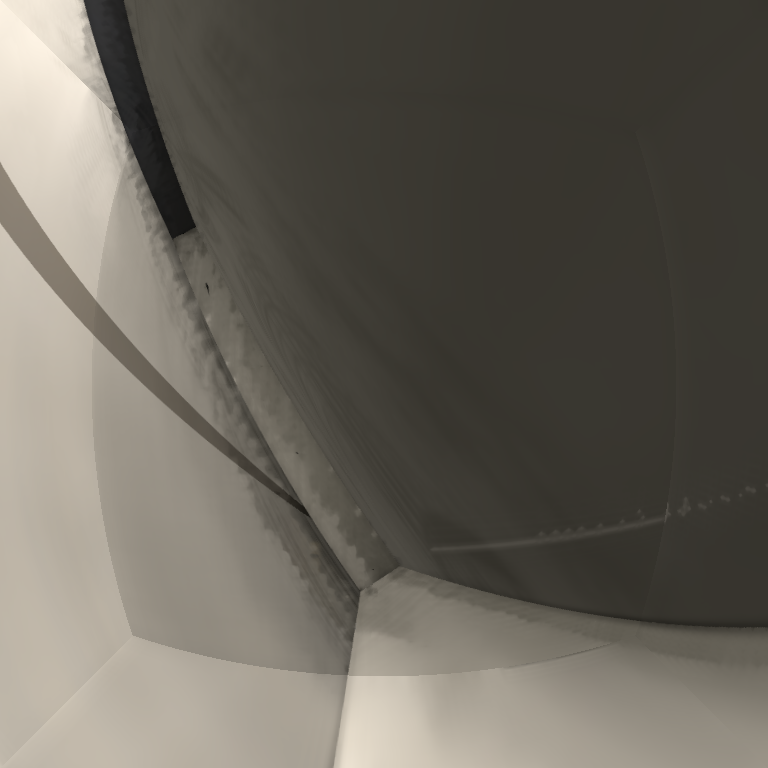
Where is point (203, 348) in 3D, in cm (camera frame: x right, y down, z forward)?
(-46.6, -9.2, 88.1)

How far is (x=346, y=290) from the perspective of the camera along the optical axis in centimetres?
21.6

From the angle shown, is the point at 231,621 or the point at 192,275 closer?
the point at 231,621

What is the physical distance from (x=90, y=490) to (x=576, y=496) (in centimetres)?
19.1

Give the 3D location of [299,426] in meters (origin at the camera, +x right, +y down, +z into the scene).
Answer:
(-0.317, 0.159, 1.365)

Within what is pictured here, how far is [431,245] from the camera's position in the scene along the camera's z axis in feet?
0.39

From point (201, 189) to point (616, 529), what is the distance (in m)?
0.89

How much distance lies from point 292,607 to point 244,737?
22.0 centimetres

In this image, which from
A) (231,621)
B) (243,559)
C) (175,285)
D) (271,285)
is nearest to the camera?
(231,621)

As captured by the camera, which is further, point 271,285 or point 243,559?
point 271,285

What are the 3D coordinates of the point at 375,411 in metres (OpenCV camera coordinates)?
(-0.007, 0.023, 0.307)

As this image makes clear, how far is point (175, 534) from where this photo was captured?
17.6 cm

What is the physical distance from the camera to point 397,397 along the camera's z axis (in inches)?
9.35

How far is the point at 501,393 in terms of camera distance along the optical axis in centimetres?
13.0

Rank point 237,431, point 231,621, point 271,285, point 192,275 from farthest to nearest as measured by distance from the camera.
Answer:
1. point 192,275
2. point 237,431
3. point 271,285
4. point 231,621

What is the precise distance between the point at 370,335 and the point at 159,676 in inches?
7.93

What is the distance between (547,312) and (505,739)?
0.16m

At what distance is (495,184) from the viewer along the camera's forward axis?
0.265ft

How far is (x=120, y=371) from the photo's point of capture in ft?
0.73

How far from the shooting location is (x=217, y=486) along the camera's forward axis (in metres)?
0.33

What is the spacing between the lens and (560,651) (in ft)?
0.43

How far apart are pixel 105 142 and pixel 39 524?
84.2cm

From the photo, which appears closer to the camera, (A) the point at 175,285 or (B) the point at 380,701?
(B) the point at 380,701
